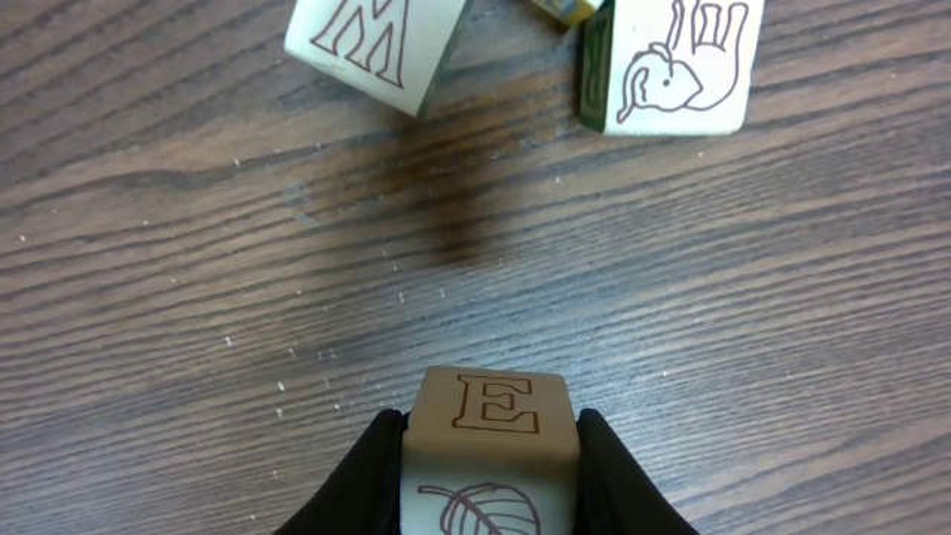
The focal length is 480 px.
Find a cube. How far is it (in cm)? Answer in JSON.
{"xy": [669, 52], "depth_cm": 9.9}
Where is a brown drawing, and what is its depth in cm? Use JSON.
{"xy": [375, 31], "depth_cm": 9.7}
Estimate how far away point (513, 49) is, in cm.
12.6
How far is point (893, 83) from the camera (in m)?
0.129
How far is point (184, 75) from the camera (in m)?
0.127
